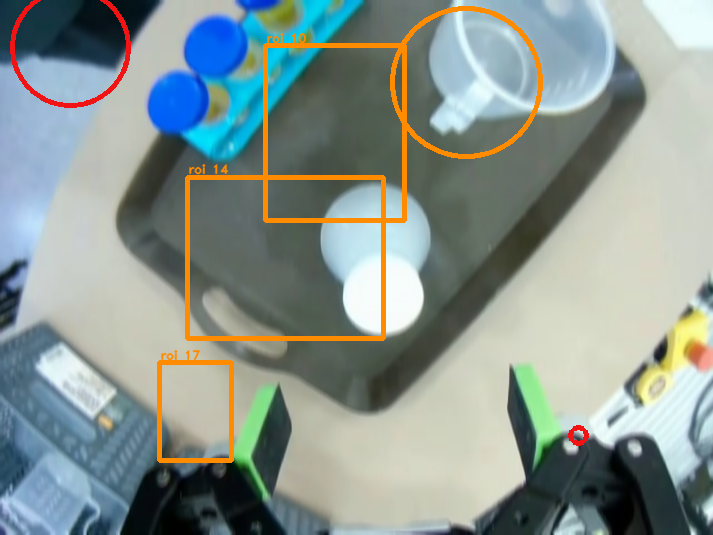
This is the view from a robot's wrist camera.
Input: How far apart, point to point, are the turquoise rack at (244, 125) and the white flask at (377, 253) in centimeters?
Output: 15.1
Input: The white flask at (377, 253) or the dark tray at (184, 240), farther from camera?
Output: dark tray
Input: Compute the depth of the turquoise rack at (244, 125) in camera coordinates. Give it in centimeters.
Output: 26.7
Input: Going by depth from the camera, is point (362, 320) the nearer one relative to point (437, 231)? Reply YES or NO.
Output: YES
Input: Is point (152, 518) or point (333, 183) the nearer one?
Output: point (152, 518)
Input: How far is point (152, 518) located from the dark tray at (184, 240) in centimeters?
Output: 28.3
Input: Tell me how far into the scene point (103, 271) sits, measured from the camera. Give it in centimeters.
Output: 33.7
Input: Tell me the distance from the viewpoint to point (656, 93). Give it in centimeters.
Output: 28.0
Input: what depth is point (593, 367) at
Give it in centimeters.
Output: 36.6
